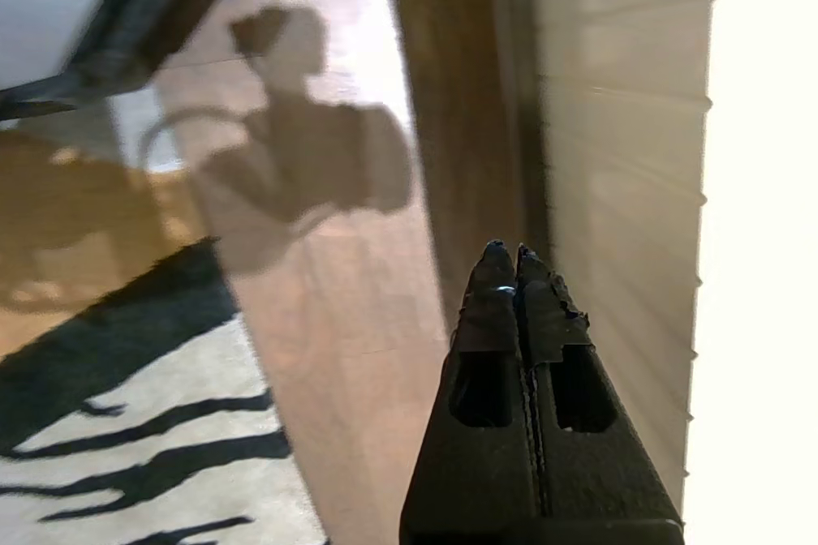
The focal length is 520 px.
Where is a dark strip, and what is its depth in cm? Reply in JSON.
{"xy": [174, 302], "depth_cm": 54.7}
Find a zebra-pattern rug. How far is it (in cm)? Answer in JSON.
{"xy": [116, 451], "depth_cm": 60.9}
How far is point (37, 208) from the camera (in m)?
0.493
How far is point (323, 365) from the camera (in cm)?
60.2
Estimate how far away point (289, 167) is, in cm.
50.8
